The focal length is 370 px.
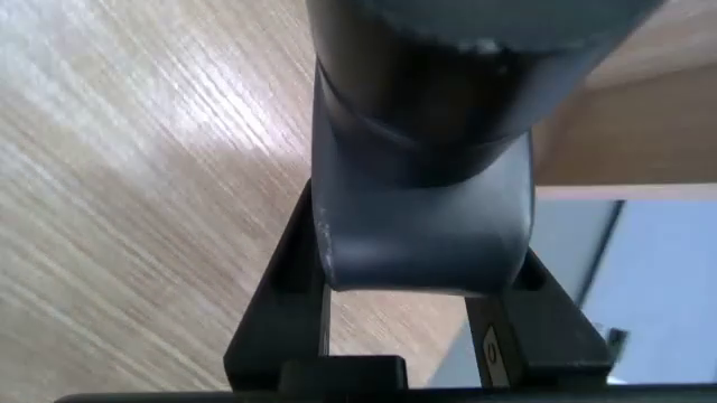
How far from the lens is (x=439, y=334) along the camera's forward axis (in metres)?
0.28

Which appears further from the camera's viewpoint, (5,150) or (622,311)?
(622,311)

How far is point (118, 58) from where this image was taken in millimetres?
158

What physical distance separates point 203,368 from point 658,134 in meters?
0.34

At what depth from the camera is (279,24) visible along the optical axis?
200mm

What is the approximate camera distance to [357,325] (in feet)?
0.76

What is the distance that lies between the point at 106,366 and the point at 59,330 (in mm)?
24

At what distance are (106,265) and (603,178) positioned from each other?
31.7cm

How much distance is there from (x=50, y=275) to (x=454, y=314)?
24.7 cm

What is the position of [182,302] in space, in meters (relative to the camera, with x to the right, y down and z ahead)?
(-0.085, 0.049, 0.174)

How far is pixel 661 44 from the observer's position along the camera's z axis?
11.74 inches

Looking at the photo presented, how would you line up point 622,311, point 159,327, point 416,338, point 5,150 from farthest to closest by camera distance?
point 622,311 → point 416,338 → point 159,327 → point 5,150

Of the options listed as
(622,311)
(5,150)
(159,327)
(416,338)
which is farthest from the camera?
(622,311)

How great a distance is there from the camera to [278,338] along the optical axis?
7.1cm

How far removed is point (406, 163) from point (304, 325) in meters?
0.04

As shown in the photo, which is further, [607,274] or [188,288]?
[607,274]

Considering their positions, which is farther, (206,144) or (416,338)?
(416,338)

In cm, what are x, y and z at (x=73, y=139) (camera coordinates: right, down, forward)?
(-11.8, -2.5, 15.0)

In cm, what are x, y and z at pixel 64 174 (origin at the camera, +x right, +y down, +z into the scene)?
(-12.1, -1.1, 14.8)

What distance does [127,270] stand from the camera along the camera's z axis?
6.35 inches

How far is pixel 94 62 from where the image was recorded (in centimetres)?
15.4

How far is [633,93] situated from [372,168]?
1.146 ft

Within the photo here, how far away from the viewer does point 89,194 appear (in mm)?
153
